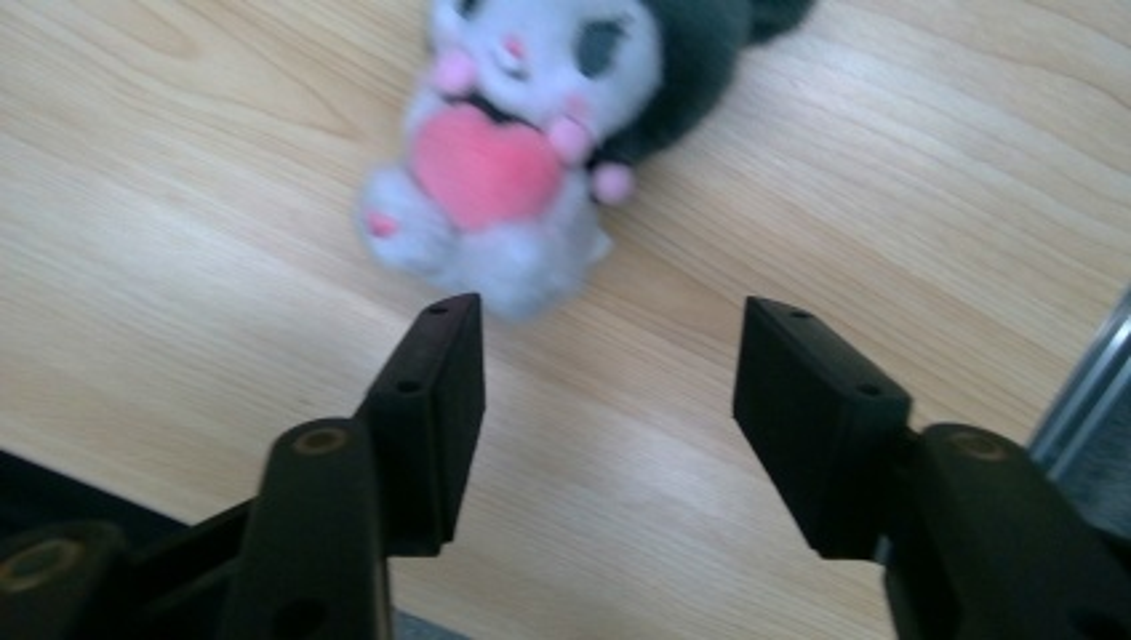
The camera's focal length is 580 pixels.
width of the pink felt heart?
Approx. 0.025m.

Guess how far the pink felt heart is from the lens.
Approx. 0.117m.

